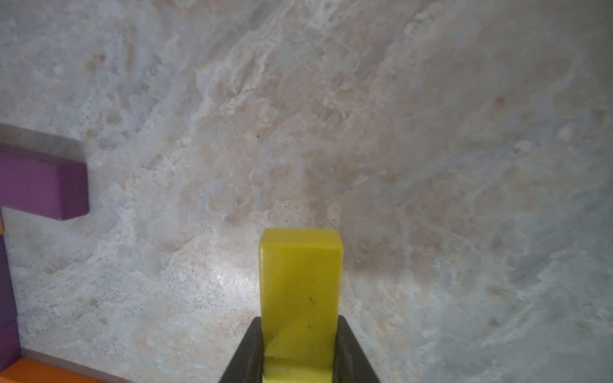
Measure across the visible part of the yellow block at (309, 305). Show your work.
Physical size ≈ 2.8 cm
Opposite edges: (261, 305), (337, 305)
Size in the image = 337 - 261 = 76 px
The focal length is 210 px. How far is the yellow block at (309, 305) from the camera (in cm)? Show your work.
Depth = focal length × physical size / size in the image = 210 × 2.8 / 76 = 7.7 cm
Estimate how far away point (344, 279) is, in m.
0.120
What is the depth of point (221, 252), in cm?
12.5
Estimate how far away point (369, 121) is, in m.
0.103
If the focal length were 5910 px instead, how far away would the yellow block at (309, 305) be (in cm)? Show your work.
Depth = focal length × physical size / size in the image = 5910 × 2.8 / 76 = 217.7 cm
